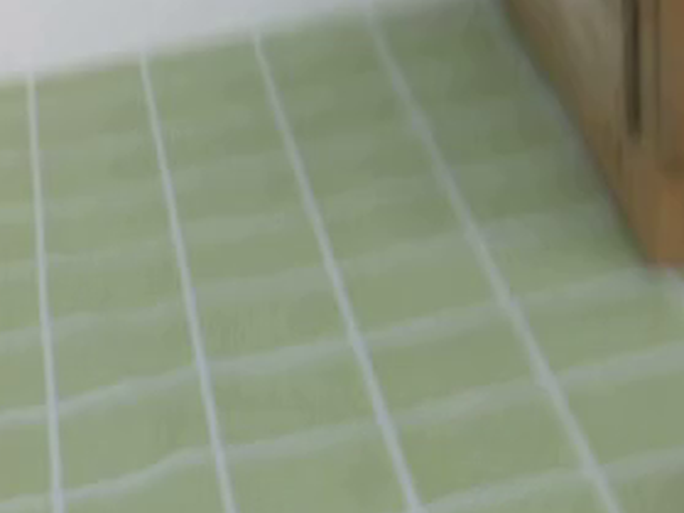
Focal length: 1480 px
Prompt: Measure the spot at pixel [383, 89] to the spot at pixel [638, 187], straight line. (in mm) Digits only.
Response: 155

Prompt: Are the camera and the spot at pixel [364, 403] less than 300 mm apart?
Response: no

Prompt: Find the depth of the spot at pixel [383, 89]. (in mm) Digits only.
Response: 582

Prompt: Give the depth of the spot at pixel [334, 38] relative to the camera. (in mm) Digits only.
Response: 623

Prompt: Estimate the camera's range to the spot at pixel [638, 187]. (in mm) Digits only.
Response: 453

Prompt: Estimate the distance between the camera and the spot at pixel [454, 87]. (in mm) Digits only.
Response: 575

